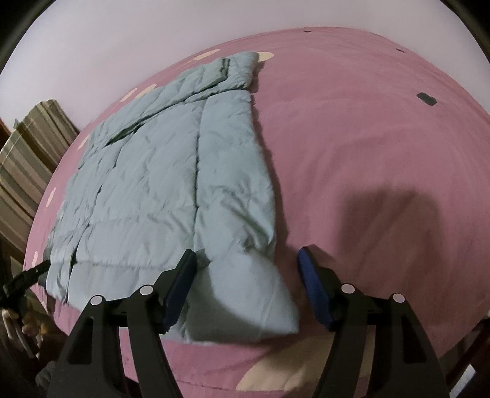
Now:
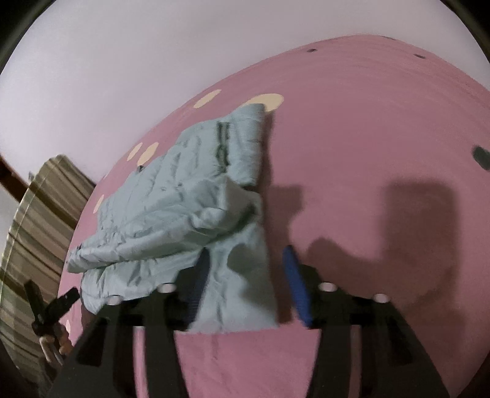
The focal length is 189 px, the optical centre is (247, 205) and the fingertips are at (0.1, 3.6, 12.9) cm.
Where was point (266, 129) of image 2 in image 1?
[257, 68]
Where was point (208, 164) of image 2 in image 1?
[212, 75]
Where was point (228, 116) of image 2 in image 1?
[230, 56]
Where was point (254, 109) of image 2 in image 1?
[251, 54]
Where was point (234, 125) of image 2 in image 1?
[234, 59]
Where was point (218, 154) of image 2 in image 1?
[221, 71]
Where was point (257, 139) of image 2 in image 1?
[251, 67]
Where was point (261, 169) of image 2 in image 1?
[250, 84]
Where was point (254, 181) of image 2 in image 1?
[247, 84]
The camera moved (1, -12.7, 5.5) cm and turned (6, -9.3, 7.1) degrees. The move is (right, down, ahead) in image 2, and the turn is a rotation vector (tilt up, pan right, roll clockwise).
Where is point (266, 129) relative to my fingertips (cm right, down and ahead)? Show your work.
Same point in image 1: (257, 68)
Lens distortion: too large to triangulate
Depth by eye ≈ 27.0 cm
Right of the camera ≈ 2.9 cm
Down from the camera ≈ -11.6 cm
From the fingertips = (right, down, depth) - fingertips = (2.9, -11.6, 27.0) - (0.1, 3.6, 12.9) = (2.8, -15.2, 14.1) cm
Would closing now pinch that exact spot? no
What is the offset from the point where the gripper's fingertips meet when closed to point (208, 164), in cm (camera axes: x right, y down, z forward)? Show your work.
Same point in image 1: (212, 75)
Lens distortion: too large to triangulate
Depth by eye ≈ 22.3 cm
Right of the camera ≈ -4.8 cm
Down from the camera ≈ -5.0 cm
From the fingertips = (right, down, depth) - fingertips = (-4.8, -5.0, 22.3) - (0.1, 3.6, 12.9) = (-4.9, -8.6, 9.4) cm
Would closing now pinch that exact spot? no
